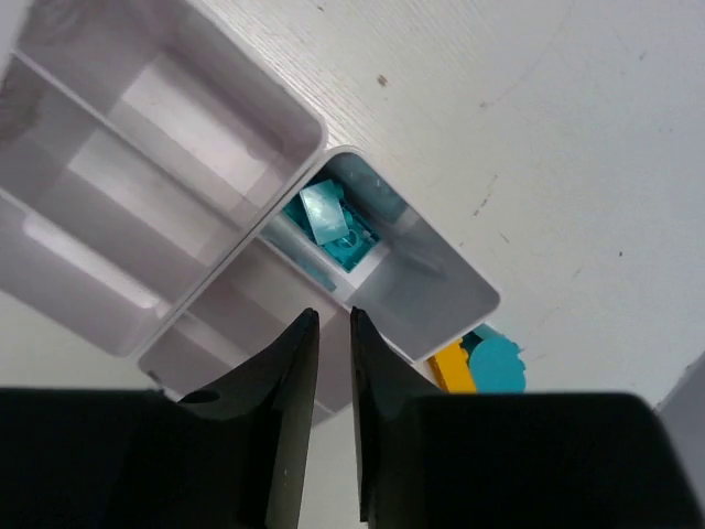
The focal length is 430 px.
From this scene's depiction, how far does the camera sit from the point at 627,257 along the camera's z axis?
1.165 ft

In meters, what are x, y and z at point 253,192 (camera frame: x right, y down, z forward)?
(-0.062, -0.049, 0.271)

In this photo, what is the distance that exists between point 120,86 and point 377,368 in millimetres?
231

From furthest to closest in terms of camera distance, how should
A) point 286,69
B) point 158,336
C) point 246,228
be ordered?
point 286,69 → point 158,336 → point 246,228

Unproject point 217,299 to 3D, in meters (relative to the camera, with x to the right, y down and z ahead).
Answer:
(-0.089, 0.019, 0.283)

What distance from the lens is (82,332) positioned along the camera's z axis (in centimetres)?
20.9

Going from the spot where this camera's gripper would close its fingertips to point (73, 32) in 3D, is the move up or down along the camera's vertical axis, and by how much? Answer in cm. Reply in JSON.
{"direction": "up", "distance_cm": 10.4}

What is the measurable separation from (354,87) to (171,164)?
122 mm

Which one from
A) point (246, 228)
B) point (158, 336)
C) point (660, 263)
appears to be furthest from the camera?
point (660, 263)

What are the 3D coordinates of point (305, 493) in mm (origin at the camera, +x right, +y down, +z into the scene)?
(-37, 176, 339)

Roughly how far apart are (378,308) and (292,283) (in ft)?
0.21

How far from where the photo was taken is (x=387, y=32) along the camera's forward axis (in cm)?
26.9

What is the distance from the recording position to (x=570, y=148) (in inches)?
12.51

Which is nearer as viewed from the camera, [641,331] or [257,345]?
[257,345]

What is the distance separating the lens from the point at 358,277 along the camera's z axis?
0.30m

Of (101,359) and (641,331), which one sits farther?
(641,331)

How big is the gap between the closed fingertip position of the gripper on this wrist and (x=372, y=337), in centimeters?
3.7

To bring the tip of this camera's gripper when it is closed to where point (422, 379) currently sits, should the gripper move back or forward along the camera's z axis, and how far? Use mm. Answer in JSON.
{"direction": "back", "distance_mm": 61}

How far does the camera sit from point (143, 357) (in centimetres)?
22.5

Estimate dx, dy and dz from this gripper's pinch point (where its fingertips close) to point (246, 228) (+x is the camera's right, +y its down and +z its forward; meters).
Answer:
(-0.036, -0.033, 0.022)

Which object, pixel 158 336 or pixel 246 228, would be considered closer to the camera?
pixel 246 228

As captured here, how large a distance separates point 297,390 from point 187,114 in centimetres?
20.5

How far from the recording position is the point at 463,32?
0.917 feet

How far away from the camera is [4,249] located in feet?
0.74

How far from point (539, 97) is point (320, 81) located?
6.15 inches

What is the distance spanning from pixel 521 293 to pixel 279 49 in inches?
9.73

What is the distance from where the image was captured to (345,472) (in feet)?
1.12
